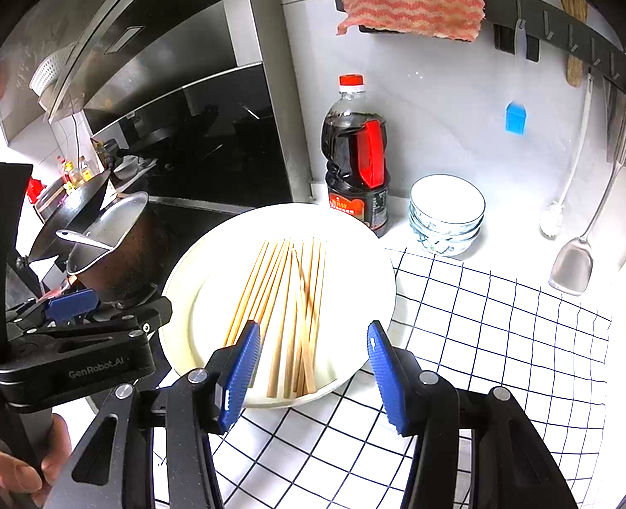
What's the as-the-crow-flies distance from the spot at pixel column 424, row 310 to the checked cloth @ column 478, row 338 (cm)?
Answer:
Approx. 8.8cm.
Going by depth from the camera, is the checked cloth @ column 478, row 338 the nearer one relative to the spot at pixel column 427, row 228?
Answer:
Yes.
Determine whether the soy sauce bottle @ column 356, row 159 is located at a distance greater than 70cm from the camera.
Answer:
No.
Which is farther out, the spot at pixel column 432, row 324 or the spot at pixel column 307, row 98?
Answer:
The spot at pixel column 307, row 98.
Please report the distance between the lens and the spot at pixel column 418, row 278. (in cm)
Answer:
Approx. 34.3cm.
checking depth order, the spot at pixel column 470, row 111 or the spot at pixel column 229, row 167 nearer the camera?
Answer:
The spot at pixel column 470, row 111.
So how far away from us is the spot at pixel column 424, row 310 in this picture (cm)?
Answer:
Approx. 31.6cm.
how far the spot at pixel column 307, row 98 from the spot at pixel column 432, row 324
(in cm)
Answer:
Approx. 40.6cm.
